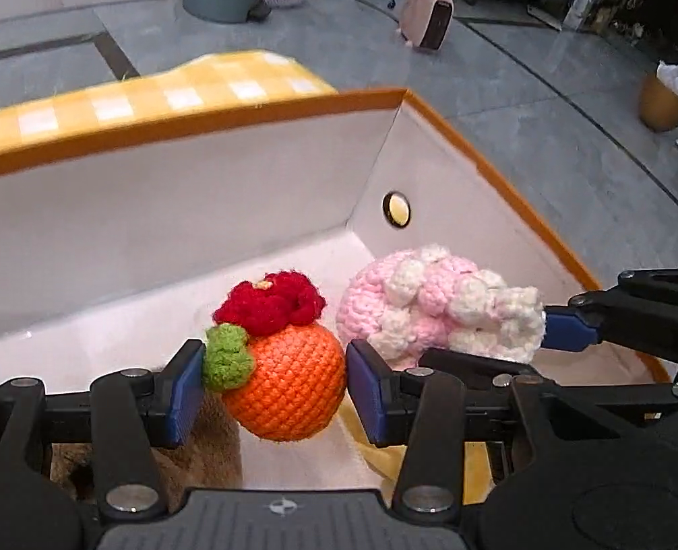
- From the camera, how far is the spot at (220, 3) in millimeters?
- around 1303 mm
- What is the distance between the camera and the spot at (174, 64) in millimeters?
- around 1134 mm
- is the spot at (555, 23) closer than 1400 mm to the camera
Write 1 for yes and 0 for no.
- 0
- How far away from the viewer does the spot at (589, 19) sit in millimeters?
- around 2971 mm
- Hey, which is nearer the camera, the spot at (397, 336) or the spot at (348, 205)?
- the spot at (397, 336)
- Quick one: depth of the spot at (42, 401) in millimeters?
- around 83 mm
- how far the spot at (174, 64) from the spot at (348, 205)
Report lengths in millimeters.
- around 1029 mm
